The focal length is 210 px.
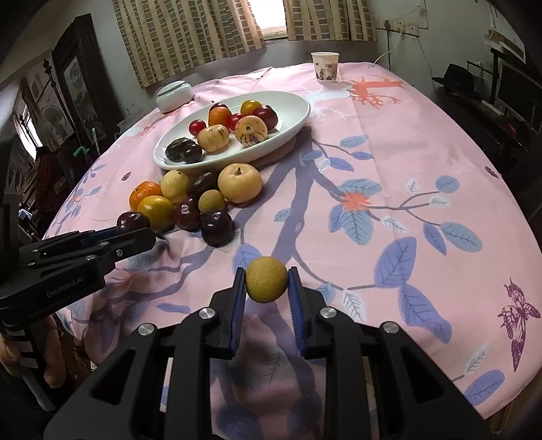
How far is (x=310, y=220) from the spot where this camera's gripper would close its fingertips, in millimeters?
70

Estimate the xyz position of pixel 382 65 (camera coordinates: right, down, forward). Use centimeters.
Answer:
(65.3, -89.0, 79.5)

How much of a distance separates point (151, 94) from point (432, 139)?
173.3cm

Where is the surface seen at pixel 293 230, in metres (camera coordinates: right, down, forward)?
(0.021, 0.008, 0.174)

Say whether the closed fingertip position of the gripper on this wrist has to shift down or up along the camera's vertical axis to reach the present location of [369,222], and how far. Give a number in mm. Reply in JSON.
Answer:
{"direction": "up", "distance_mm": 36}

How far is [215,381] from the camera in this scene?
0.09 metres

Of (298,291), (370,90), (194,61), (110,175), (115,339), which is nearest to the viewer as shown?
(298,291)

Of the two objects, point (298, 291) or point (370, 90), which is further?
point (370, 90)

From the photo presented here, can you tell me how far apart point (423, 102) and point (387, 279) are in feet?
1.31

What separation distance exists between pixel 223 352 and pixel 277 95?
1.296ft

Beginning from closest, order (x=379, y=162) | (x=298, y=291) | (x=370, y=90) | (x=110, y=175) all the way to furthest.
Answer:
(x=298, y=291) → (x=379, y=162) → (x=370, y=90) → (x=110, y=175)

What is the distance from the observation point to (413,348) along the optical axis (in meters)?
0.05

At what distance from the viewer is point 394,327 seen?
6.2 cm

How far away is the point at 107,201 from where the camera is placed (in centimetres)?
29.4

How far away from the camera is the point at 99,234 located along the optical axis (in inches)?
5.43

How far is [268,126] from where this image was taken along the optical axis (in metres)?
0.27

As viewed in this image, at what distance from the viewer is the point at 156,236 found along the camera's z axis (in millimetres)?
198

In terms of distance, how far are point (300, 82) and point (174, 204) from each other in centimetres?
46.7

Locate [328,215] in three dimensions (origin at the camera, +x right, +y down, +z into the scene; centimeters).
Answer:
(5.2, -0.6, 17.5)

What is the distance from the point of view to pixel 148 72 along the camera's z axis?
0.99 m

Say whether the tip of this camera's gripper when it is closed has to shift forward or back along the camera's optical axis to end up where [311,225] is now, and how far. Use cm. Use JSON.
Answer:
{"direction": "forward", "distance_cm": 4.3}

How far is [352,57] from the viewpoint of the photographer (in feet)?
2.75

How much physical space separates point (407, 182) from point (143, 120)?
806 millimetres

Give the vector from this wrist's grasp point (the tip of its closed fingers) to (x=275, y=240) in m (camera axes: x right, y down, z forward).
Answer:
(0.005, -0.021, 0.044)

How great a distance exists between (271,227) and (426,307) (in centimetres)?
14.1

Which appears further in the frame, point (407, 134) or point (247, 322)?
point (407, 134)

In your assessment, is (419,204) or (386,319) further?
(419,204)
